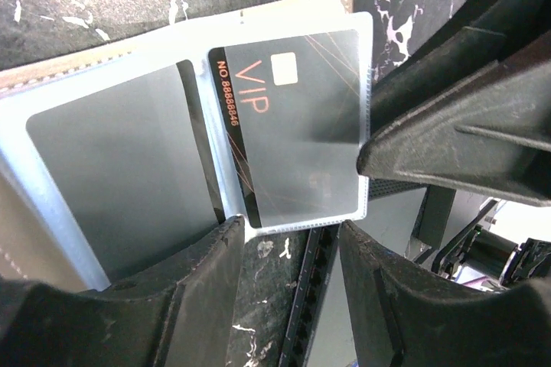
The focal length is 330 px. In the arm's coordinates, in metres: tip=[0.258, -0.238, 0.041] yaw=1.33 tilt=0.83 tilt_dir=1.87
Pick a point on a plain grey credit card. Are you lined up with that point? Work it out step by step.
Plain grey credit card: pixel (288, 82)
Going straight down, the gripper lands at: (277, 217)
Error right in the picture ≈ -0.002 m
Error up in the picture ≈ 0.063 m
Picture right, in the arm's axes = (cos(yaw), sin(yaw)) = (cos(1.33), sin(1.33)) = (0.238, 0.971)
Picture up, in the arm's axes = (-sin(yaw), cos(yaw)) = (-0.971, 0.238)
Move = error right * picture right + error up * picture up = -0.002 * (0.238, 0.971) + 0.063 * (-0.971, 0.238) = (-0.062, 0.013) m
Goal = tip + move = (0.258, -0.238) + (-0.062, 0.013) = (0.196, -0.225) m
Distance to move = sqrt((-0.062)^2 + 0.013^2) = 0.063 m
Lined up (within 0.02 m)? 0.063 >= 0.02, so no
